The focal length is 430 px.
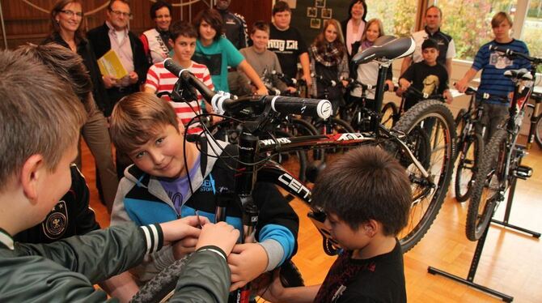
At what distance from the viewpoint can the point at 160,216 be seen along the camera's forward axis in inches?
45.0

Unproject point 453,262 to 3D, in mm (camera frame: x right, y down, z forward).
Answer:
(1071, 653, 2551)

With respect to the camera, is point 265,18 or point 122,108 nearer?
point 122,108

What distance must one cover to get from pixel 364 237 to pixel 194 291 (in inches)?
20.8

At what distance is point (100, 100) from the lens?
8.87 feet

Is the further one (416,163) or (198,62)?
(198,62)

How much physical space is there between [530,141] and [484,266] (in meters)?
0.91

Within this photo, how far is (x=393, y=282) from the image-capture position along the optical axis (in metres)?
1.01

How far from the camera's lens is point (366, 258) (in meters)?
1.07

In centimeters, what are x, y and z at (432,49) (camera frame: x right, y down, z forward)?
(136, -86, 365)

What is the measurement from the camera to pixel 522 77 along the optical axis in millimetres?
2387

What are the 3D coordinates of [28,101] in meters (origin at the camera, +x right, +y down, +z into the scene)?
(-0.34, -0.07, 0.60)

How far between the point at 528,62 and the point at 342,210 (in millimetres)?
3176

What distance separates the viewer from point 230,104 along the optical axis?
967 millimetres

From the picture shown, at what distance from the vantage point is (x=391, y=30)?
6172mm

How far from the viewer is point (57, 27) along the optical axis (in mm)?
2564

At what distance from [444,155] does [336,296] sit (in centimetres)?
154

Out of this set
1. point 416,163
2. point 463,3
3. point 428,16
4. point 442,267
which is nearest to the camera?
point 416,163

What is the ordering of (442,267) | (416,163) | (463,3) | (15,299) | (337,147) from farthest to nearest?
(463,3), (442,267), (416,163), (337,147), (15,299)

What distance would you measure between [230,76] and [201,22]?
28.9 inches

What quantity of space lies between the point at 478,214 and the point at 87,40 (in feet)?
8.38

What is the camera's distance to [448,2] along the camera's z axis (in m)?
5.75

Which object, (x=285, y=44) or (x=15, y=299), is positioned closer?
(x=15, y=299)
